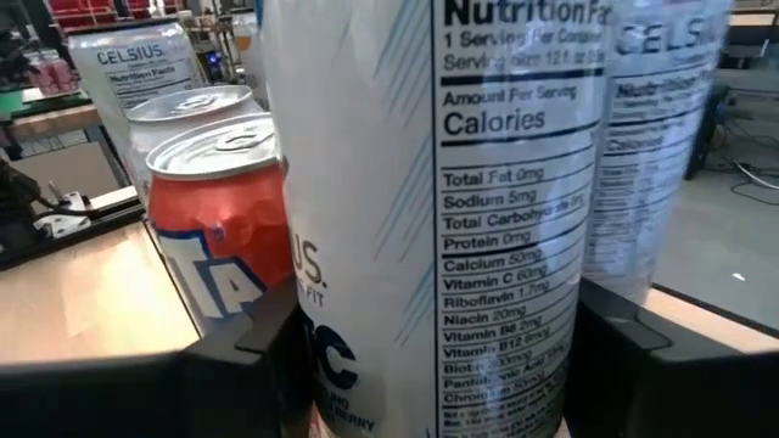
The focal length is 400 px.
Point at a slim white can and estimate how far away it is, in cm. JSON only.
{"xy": [436, 95], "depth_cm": 5.1}
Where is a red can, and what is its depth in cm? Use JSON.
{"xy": [217, 217], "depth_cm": 10.9}
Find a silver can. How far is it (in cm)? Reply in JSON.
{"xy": [179, 111], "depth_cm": 17.7}
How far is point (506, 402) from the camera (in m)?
0.068
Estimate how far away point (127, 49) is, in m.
0.196
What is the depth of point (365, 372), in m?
0.067
